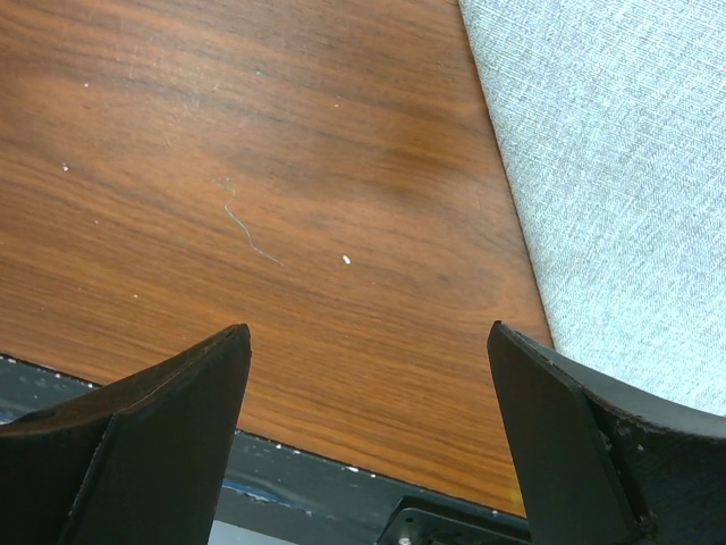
The point at (579, 176) is how far from the camera? roughly 200 mm
Need depth of the point at (264, 186) from the camera. roughly 221 mm
Checking: how far is the grey napkin at pixel (618, 170) from my camera right now? roughly 199 mm
is the point at (109, 48) behind the point at (110, 311) depth-wise
Reply YES or NO. NO
How far does the point at (604, 296) lie from the point of view of this shot? roughly 232 mm
What's the length of the vector from the grey napkin at pixel (618, 170) to the point at (110, 311)? roughly 290 mm
Determine whether the point at (347, 109) is positioned at a distance of less than 89 mm from the camera. Reply YES or NO. NO
Can you tell how far the point at (72, 413) is from the camera? roughly 75 mm
